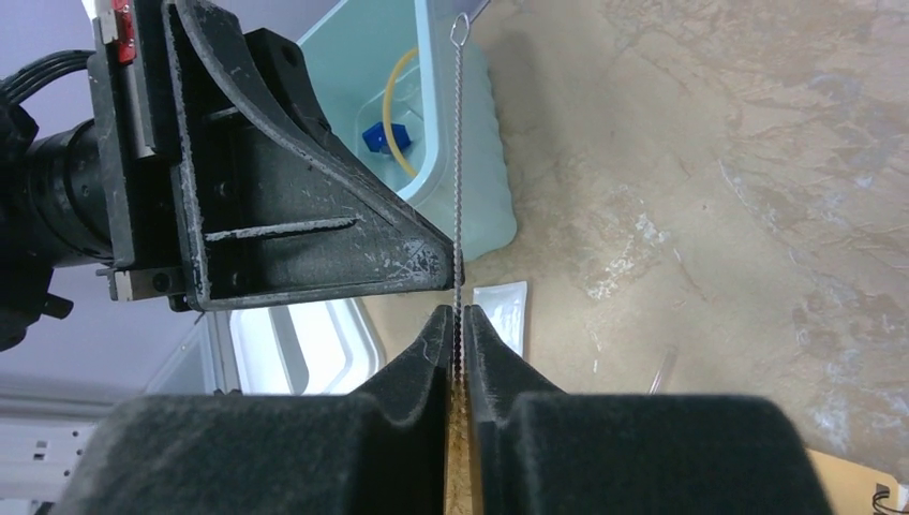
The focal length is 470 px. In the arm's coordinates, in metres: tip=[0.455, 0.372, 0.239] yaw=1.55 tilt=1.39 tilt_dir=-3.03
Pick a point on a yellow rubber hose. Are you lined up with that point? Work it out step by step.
Yellow rubber hose: at (386, 117)
Spot straight below the gripper: (458, 312)
Error right in the image ≈ -0.204 m
Error up in the image ≈ 0.309 m
Image right, in the arm's axes = (cos(yaw), sin(yaw)) = (cos(1.55), sin(1.55)) = (0.021, 1.000)
Image up, in the arm's axes = (-sin(yaw), cos(yaw)) = (-1.000, 0.021)
Move = error right × image right + error up × image up = -0.204 × (0.021, 1.000) + 0.309 × (-1.000, 0.021) = (-0.313, -0.198) m
Target = tip + move = (0.455, 0.372) + (-0.313, -0.198) = (0.142, 0.174) m
Length of the move = √((-0.313)² + (-0.198)²) = 0.370 m
Lined up (within 0.02 m)? 0.370 ≥ 0.02, so no
